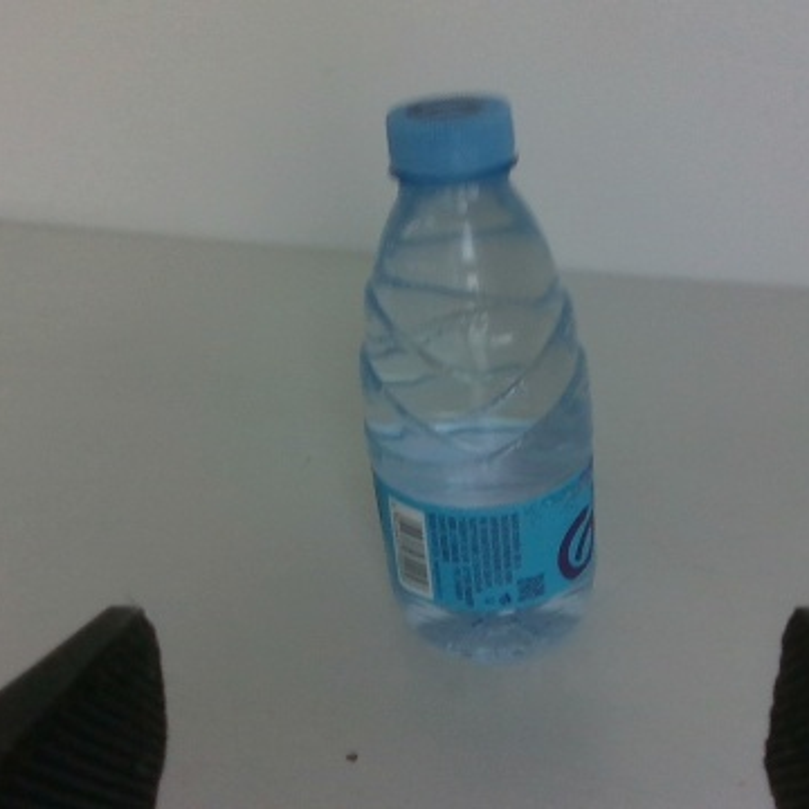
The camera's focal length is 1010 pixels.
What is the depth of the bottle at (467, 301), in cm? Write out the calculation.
True size ≈ 16.1 cm
Edges: (451, 97), (497, 655)
Size in pixels = √((497 − 451)² + (655 − 97)²) = 560 px
Distance from the camera = focal length × true size ÷ size in pixels = 1010 × 16.1 ÷ 560 = 29.0 cm
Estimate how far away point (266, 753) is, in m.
0.285
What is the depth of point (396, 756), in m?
0.280
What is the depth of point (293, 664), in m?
0.316
